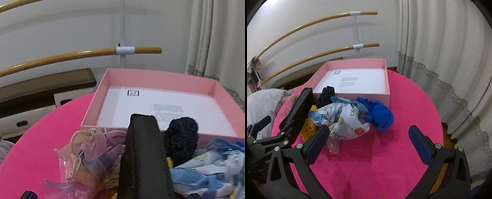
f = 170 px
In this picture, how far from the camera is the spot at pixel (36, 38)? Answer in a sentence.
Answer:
Along the camera's viewing axis, the spot at pixel (36, 38) is 1.35 m out.
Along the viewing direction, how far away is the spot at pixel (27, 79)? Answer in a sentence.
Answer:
The camera sees the spot at pixel (27, 79) at a depth of 1.49 m.
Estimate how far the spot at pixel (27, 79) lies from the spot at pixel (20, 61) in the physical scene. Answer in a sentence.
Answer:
Between the spot at pixel (20, 61) and the spot at pixel (27, 79), the distance is 0.19 m.
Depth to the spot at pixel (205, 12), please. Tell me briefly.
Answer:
The spot at pixel (205, 12) sits 1.32 m from the camera.
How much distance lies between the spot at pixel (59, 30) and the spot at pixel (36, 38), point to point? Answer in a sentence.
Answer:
The direct distance between the spot at pixel (59, 30) and the spot at pixel (36, 38) works out to 0.21 m.
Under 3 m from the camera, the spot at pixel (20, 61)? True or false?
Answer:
True
